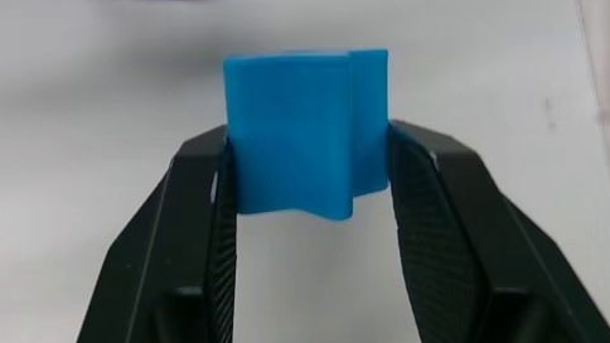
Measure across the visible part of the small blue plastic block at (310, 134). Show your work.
Real size ≈ 3.1 cm
Endpoints: (228, 134), (386, 134)
Size in the image = 386 - 228 = 158 px
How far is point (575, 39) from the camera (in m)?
0.187
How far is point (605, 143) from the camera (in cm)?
19.0
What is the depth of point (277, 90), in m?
0.087
